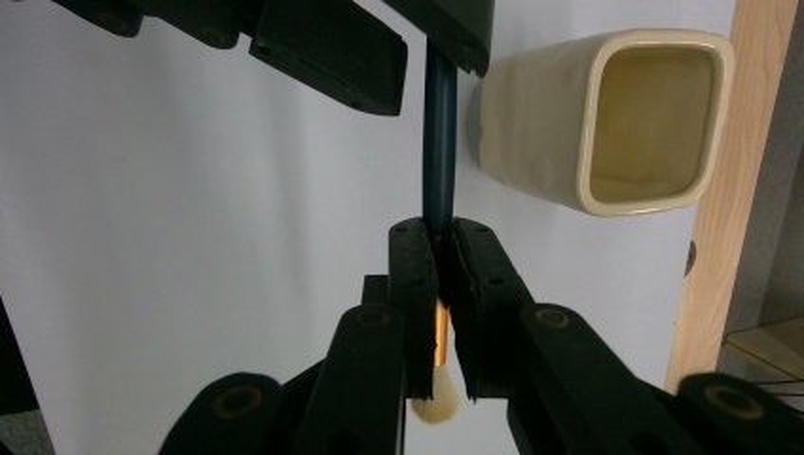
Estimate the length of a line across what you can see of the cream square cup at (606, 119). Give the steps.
Real span ≈ 7.8 cm
Edge pixels: (606, 35), (606, 215)
Span in the image = 215 - 35 = 180 px
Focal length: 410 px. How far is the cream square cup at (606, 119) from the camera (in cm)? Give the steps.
Distance from the camera = focal length * real span / span in the image = 410 * 7.8 / 180 = 17.8 cm
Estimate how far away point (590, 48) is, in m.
0.17
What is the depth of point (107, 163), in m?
0.22
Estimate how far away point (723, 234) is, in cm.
40.2
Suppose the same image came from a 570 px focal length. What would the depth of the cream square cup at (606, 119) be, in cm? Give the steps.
Distance from the camera = focal length * real span / span in the image = 570 * 7.8 / 180 = 24.7 cm
